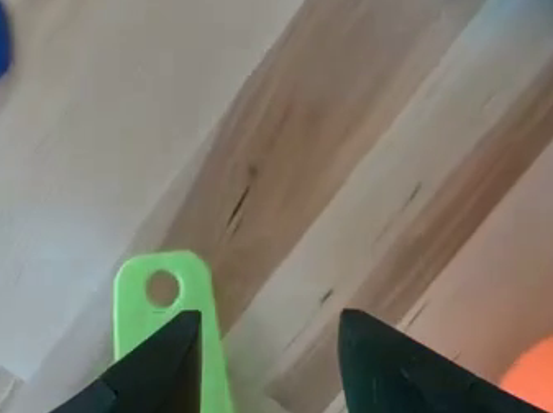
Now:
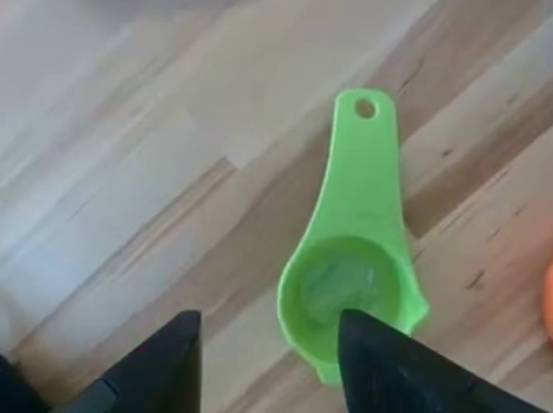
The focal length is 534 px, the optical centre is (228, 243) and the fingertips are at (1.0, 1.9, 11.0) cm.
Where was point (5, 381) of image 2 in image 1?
out of view
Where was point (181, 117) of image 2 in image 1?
out of view
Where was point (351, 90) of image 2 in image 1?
[140, 258]
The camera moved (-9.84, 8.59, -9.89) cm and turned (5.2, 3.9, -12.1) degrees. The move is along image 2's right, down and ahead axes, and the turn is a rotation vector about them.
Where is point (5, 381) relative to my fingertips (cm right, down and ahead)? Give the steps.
Same point in image 1: out of view, so can't triangulate
Depth ≈ 25.7 cm
Right of the camera = (x - centre x) · depth / focal length = (5 - 228) · 25.7 / 534 = -10.7 cm
Down from the camera = (y - centre y) · depth / focal length = (381 - 243) · 25.7 / 534 = 6.6 cm
Offset = (right, down, depth) - fingertips = (-10.7, 6.6, 25.7) - (1.0, 1.9, 11.0) = (-11.7, 4.7, 14.7) cm
Between the fingers? no
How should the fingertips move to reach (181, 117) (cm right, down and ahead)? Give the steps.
Same point in image 1: out of view, so can't triangulate
Depth ≈ 27.2 cm
Right of the camera = (x - centre x) · depth / focal length = (181 - 228) · 27.2 / 534 = -2.4 cm
Down from the camera = (y - centre y) · depth / focal length = (117 - 243) · 27.2 / 534 = -6.4 cm
Offset = (right, down, depth) - fingertips = (-2.4, -6.4, 27.2) - (1.0, 1.9, 11.0) = (-3.4, -8.3, 16.2) cm
Between the fingers? no
